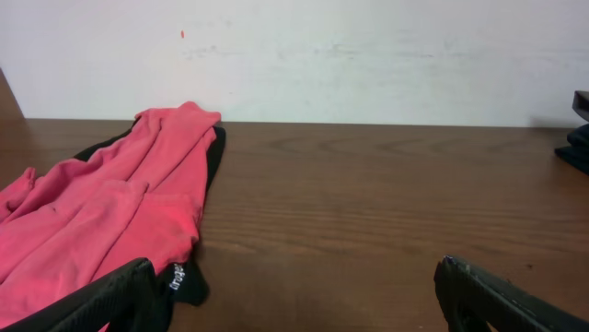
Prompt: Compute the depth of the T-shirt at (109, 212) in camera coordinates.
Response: It's roughly 32.6 centimeters from the lens.

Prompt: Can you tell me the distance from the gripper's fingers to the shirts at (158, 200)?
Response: Around 30.2 centimeters to the shirts at (158, 200).

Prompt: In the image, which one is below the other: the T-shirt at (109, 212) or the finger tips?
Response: In the image, the finger tips are below the T-shirt at (109, 212).

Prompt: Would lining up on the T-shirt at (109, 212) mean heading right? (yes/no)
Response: no

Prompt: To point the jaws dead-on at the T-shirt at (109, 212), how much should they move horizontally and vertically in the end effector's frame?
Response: Shift 20.5 centimeters left and 11.7 centimeters down.

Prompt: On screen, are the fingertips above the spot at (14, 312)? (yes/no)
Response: Yes.

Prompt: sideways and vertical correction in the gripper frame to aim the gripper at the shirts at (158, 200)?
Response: Move the gripper 16.2 centimeters left and 11.8 centimeters down.

